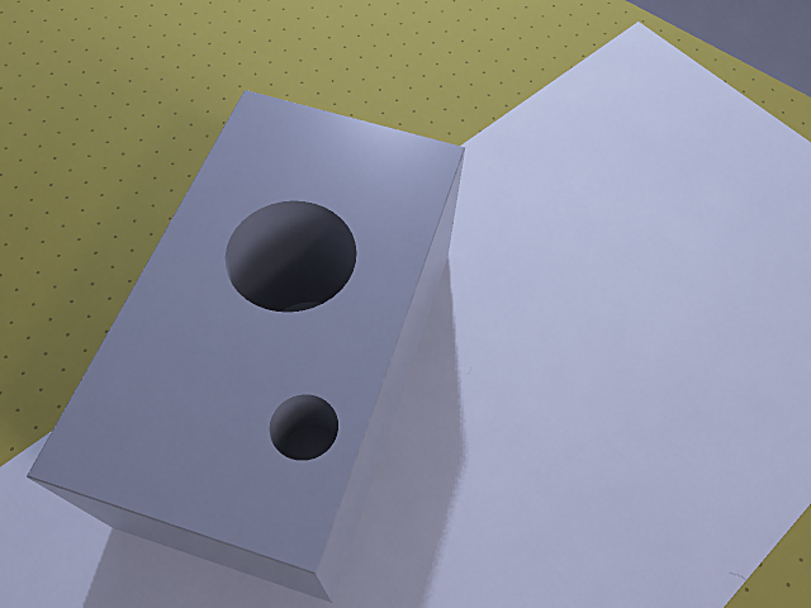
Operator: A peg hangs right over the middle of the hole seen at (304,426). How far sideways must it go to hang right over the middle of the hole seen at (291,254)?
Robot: 6.2 cm
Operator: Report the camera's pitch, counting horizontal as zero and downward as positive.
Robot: 62°
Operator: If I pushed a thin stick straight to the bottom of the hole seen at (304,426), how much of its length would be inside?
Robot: 3.1 cm
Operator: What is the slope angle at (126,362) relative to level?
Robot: 0°
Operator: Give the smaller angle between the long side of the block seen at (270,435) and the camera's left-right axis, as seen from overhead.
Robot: 73°
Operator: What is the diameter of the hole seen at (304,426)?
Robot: 2.1 cm
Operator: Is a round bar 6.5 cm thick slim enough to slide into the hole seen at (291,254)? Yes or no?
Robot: No
